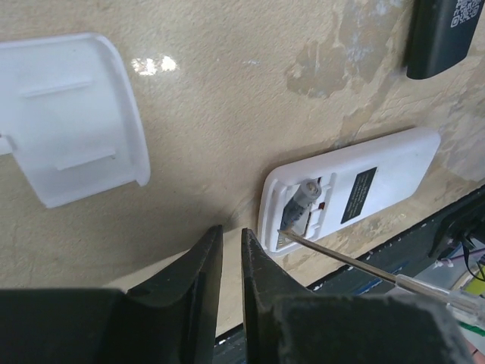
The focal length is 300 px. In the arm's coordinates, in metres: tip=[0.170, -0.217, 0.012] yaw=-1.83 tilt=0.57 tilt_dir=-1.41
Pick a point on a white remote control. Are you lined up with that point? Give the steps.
White remote control: pixel (379, 178)
Spot straight below the gripper: (226, 227)
Offset right in the image ≈ 0.093 m
Offset up in the image ≈ 0.010 m
Image right, in the arm's axes = (cos(yaw), sin(yaw)) = (cos(-1.83), sin(-1.83)) = (-0.256, -0.967)
Image up, in the arm's axes = (-sin(yaw), cos(yaw)) = (0.967, -0.256)
Move = offset right × image right + offset up × image up = 0.093 × (-0.256, -0.967) + 0.010 × (0.967, -0.256) = (-0.014, -0.092) m
New position = tip + move = (0.170, -0.217) + (-0.014, -0.092) = (0.156, -0.309) m
Length of the move = √((-0.014)² + (-0.092)²) = 0.093 m
Lined up (within 0.02 m)? 0.093 ≥ 0.02, so no
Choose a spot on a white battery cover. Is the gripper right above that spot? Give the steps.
White battery cover: pixel (72, 122)
Spot straight below the gripper: (226, 227)
Offset right in the image ≈ -0.051 m
Offset up in the image ≈ 0.070 m
Image right, in the arm's axes = (cos(yaw), sin(yaw)) = (cos(-1.83), sin(-1.83)) = (-0.256, -0.967)
Image up, in the arm's axes = (-sin(yaw), cos(yaw)) = (0.967, -0.256)
Move = offset right × image right + offset up × image up = -0.051 × (-0.256, -0.967) + 0.070 × (0.967, -0.256) = (0.081, 0.031) m
New position = tip + move = (0.170, -0.217) + (0.081, 0.031) = (0.251, -0.186) m
Length of the move = √(0.081² + 0.031²) = 0.087 m
Lined up (within 0.02 m)? 0.087 ≥ 0.02, so no
